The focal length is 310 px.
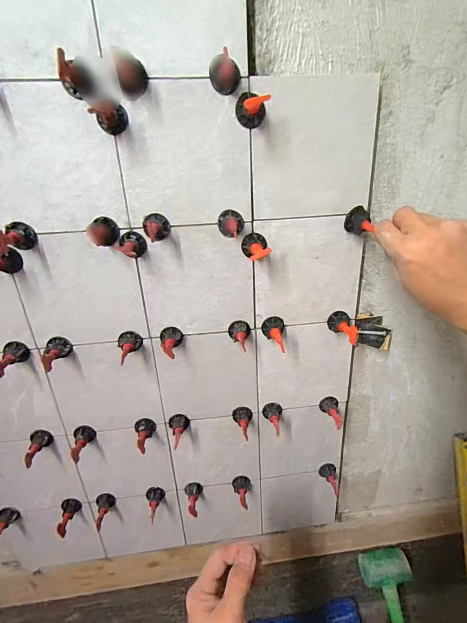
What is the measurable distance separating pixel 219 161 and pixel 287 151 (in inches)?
3.23

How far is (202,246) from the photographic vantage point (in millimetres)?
400

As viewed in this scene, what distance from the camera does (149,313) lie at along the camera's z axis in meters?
0.428

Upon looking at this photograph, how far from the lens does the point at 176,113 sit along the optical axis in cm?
34.4

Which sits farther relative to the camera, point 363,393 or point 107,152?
point 363,393

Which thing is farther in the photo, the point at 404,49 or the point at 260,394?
the point at 260,394

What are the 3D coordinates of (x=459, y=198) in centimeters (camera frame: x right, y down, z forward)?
(31.5, -15.7, 43.3)

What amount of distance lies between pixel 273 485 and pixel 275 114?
1.921 feet

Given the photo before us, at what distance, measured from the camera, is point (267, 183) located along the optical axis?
15.05 inches

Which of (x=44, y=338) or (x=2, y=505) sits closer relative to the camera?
(x=44, y=338)

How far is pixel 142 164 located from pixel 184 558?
0.702m

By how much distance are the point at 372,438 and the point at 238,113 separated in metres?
0.575

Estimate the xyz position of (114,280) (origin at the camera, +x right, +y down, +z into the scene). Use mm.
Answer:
(-152, -40, 404)

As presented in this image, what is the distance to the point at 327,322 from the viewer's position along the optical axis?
45.7cm

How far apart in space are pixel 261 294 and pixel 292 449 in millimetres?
293

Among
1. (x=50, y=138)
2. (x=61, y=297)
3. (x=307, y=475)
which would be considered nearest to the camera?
(x=50, y=138)

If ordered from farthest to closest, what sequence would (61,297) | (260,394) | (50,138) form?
(260,394)
(61,297)
(50,138)

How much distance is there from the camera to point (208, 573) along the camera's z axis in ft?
1.112

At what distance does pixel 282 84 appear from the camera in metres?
0.343

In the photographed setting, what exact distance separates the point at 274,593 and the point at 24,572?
1.873 feet

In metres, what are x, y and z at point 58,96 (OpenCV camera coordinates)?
(-0.180, -0.221, 0.330)

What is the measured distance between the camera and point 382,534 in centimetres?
66.2

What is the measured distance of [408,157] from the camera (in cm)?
40.6
